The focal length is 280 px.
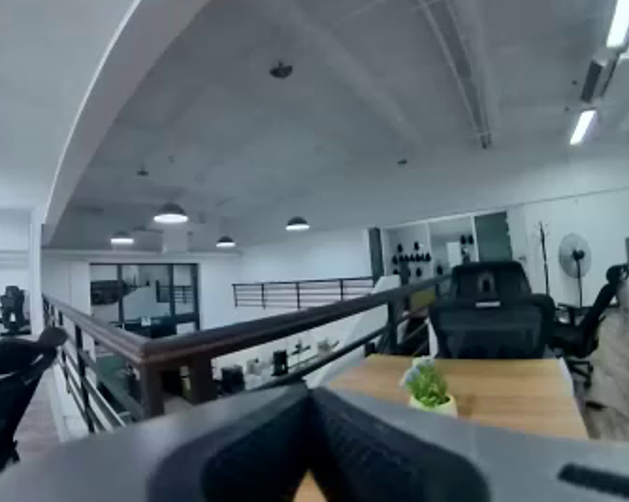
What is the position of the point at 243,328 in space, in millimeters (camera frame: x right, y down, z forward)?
(-220, 242, 856)

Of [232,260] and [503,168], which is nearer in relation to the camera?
[503,168]

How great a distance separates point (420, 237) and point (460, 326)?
4.520 m

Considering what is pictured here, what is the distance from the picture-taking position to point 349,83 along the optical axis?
3218mm

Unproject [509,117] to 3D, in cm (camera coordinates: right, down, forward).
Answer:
(324.5, -222.2, 391.4)

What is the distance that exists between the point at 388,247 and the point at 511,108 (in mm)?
3326

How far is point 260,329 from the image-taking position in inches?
35.34

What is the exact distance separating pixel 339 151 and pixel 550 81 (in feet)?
11.666

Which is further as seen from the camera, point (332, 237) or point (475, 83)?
point (332, 237)

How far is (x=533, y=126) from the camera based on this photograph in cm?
413.2

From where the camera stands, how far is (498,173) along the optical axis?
466.5 cm

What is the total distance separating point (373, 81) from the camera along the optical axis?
3.243m

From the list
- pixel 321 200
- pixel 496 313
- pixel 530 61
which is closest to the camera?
pixel 496 313

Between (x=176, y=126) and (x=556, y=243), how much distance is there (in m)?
6.525

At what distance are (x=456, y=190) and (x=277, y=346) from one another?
5.095m

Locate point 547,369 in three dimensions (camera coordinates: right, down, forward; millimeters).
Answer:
(813, 420, 791)

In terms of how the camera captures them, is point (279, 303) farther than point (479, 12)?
Yes

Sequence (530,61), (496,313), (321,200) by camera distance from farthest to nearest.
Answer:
(321,200) → (530,61) → (496,313)

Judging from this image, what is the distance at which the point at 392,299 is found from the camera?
1.842 metres

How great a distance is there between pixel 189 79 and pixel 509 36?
361.2cm

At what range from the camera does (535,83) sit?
302.8 cm

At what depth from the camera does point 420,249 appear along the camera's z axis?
5377 mm

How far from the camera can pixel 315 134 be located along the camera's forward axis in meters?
4.338
